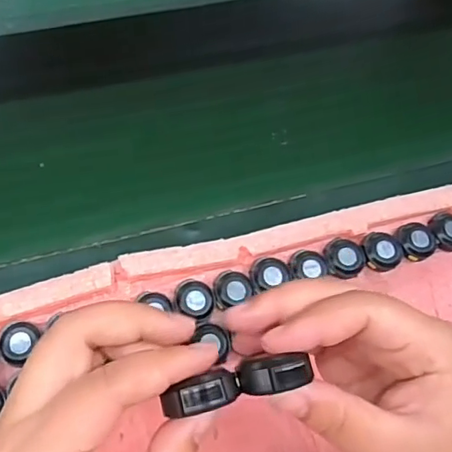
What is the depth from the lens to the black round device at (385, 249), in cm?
41.1
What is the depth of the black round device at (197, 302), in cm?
38.1
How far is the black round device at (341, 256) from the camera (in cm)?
40.6
